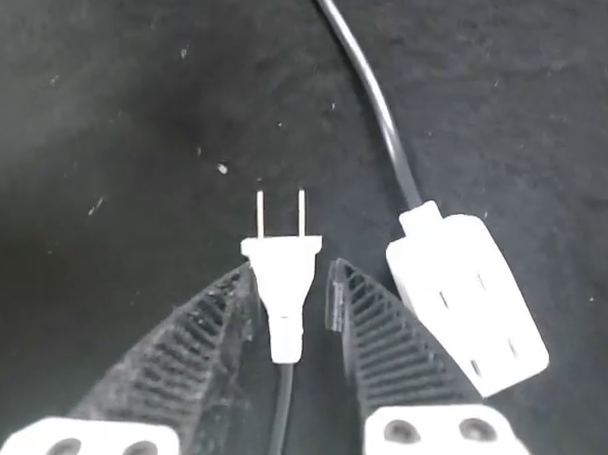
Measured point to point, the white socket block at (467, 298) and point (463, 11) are 89 millimetres apart.
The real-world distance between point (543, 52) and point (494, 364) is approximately 98 millimetres.
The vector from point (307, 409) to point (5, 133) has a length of 132 millimetres.
